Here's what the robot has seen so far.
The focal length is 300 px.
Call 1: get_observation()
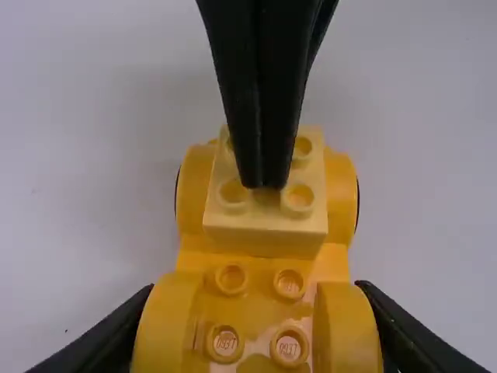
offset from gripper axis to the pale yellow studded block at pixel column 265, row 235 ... right: 0 cm, then up: 3 cm
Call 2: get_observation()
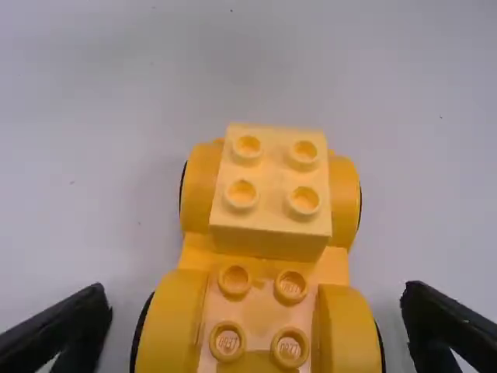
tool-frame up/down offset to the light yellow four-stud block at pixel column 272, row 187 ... up: 3 cm
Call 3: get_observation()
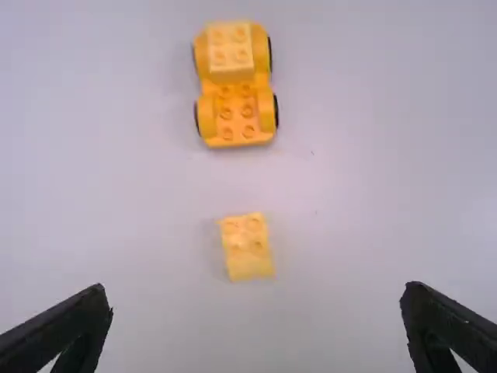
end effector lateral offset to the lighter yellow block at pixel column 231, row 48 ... left: 2 cm
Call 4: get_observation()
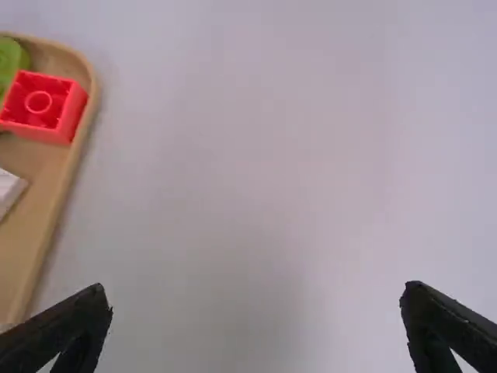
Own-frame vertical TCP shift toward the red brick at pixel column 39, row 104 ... up
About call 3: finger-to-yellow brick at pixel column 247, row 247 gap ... 12 cm
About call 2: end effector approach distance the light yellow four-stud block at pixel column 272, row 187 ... 1 cm
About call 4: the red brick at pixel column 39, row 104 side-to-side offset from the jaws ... left: 12 cm
